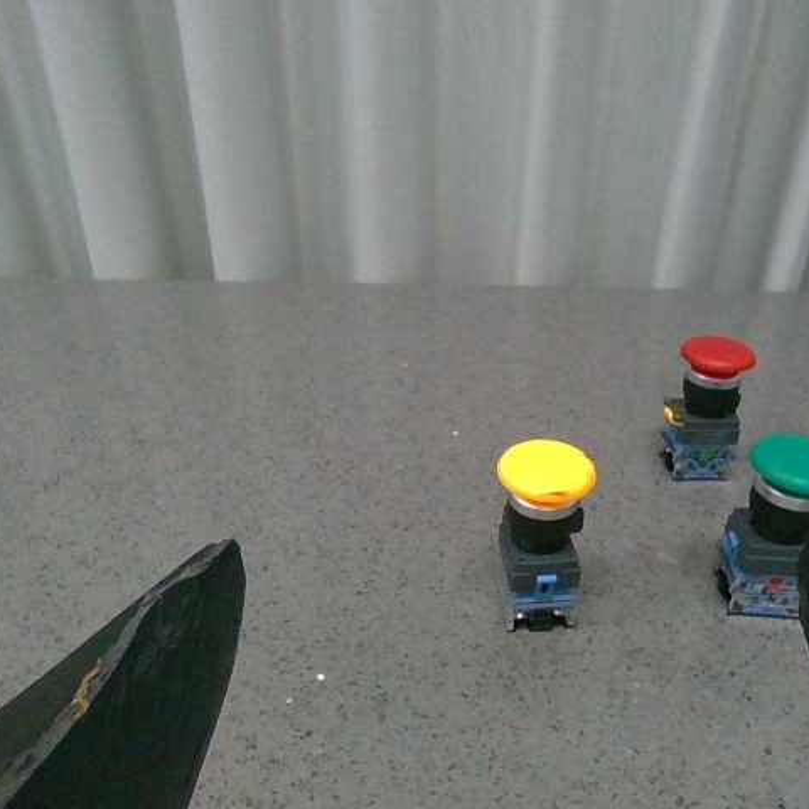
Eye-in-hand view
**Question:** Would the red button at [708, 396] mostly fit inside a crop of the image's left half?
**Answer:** no

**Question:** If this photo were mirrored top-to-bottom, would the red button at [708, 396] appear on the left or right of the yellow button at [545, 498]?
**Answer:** right

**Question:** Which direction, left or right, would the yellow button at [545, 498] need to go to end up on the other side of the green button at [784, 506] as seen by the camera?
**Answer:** right

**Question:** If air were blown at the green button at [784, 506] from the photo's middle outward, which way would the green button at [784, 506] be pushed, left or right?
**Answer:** right

